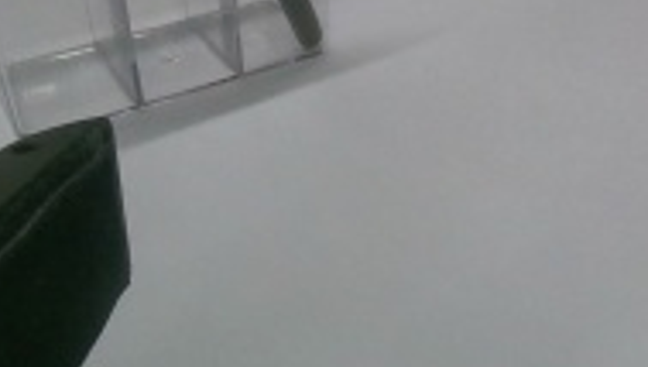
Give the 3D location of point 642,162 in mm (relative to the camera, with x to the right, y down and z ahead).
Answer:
(116, -7, 262)

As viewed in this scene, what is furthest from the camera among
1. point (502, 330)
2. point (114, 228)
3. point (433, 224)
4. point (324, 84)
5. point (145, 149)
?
point (324, 84)

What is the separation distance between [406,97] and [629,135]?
0.088 meters

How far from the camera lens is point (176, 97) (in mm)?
295

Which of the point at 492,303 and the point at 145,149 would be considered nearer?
the point at 492,303

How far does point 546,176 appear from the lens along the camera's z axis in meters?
0.258

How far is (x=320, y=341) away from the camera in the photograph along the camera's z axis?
209 millimetres

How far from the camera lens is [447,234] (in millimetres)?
238

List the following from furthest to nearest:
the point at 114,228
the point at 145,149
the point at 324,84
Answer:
the point at 324,84
the point at 145,149
the point at 114,228

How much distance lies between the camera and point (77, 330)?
8.1cm

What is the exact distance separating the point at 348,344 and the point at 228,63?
5.28 inches

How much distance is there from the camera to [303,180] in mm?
259

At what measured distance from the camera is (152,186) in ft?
0.844

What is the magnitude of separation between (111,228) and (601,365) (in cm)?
15.6

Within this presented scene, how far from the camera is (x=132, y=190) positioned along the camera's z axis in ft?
0.842

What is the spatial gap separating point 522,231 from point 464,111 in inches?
2.62

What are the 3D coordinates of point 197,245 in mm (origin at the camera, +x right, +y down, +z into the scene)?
(-38, 18, 237)

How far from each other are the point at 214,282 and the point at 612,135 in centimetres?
15.6

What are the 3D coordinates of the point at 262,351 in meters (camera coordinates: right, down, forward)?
(-0.016, 0.044, 0.207)

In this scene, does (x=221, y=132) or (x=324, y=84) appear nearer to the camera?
(x=221, y=132)

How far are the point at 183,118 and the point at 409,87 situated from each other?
9.0 centimetres

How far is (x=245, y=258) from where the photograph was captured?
23.3 cm

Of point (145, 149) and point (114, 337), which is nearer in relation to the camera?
point (114, 337)
